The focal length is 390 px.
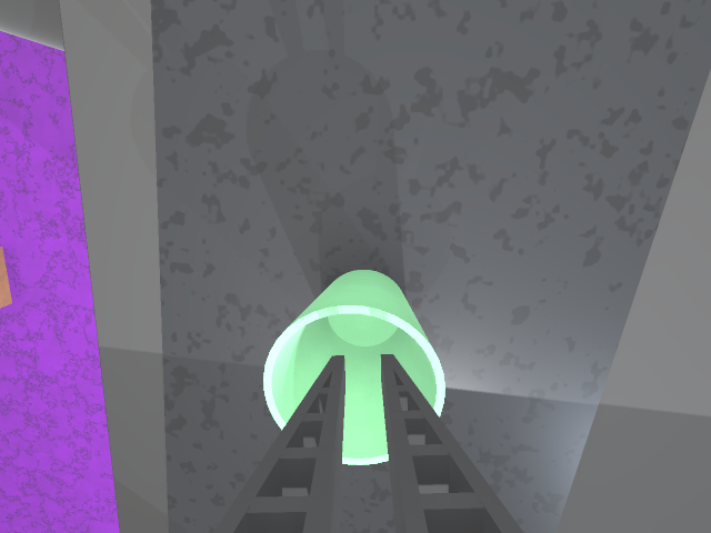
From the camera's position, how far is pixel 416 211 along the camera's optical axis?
198 millimetres

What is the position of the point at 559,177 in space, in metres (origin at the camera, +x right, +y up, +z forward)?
(0.098, 0.043, 0.188)

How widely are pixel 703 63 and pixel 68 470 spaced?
192.9 centimetres

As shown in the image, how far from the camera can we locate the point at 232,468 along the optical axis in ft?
0.827

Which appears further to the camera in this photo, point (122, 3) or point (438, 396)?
point (122, 3)

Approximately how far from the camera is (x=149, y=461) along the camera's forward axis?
25.6 centimetres

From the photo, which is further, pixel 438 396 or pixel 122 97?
pixel 122 97

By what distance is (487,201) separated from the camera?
0.636 ft

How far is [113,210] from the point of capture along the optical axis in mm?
211

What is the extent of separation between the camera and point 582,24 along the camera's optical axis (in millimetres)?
170

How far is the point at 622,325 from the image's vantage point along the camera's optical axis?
20.6 cm

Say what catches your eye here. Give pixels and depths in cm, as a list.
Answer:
- cup [360, 358]: 20.7 cm

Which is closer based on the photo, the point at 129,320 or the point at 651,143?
the point at 651,143

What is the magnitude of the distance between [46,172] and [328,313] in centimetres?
135.7

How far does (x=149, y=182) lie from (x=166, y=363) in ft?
0.348

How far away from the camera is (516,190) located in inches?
7.54

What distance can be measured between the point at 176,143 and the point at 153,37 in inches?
1.90

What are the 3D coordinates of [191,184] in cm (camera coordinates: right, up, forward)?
(-8.5, 4.2, 20.3)
